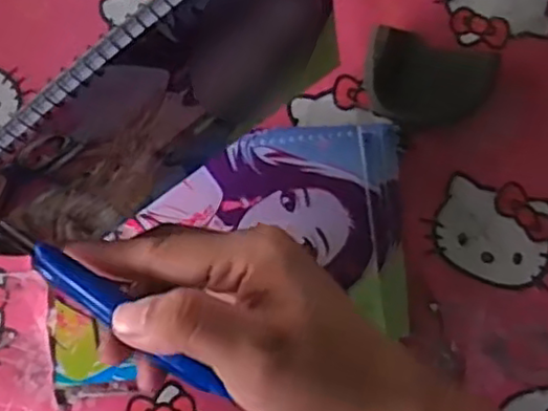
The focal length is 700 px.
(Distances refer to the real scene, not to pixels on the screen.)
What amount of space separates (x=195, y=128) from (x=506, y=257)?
235mm

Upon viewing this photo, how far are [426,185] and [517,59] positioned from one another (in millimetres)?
117

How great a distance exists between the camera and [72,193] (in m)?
0.336

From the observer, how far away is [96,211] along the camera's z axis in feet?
1.207

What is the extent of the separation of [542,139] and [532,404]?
0.181 m

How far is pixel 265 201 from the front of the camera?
447 mm

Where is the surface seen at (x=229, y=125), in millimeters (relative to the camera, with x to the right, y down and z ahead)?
(-24, -44, 387)

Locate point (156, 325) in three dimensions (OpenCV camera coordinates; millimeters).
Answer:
(-40, 41, 239)

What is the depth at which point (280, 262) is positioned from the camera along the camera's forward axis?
0.845 feet

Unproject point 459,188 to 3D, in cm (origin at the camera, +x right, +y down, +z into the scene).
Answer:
(12.8, -1.2, 48.2)

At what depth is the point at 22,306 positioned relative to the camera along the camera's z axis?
47.1 cm

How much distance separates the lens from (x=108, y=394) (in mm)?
452

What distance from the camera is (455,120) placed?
1.610ft

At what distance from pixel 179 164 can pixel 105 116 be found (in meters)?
0.089

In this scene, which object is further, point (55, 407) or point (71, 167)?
point (55, 407)

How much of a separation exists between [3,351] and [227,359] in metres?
0.283

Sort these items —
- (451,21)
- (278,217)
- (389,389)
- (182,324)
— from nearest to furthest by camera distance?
(182,324)
(389,389)
(278,217)
(451,21)

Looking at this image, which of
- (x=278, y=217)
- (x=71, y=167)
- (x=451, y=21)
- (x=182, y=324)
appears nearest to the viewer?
(x=182, y=324)

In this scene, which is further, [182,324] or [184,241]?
[184,241]

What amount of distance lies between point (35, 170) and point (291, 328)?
5.30 inches

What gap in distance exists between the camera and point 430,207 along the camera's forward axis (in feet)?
1.576

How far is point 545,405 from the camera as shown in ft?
1.445
